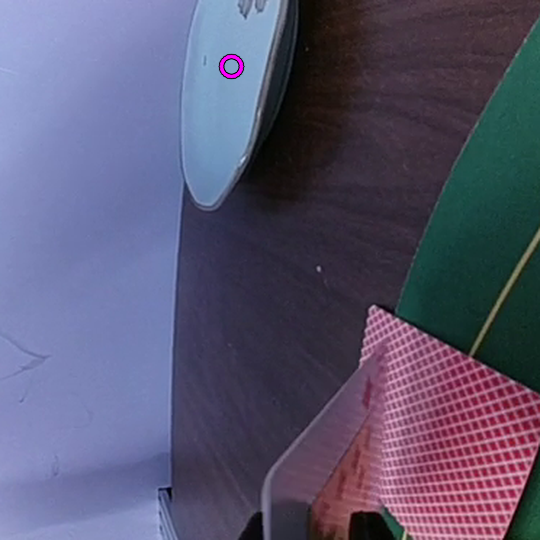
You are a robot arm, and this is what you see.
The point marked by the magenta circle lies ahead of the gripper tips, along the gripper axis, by 11.0 in.
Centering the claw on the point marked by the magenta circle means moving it 2.1 in to the left and 3.5 in up.
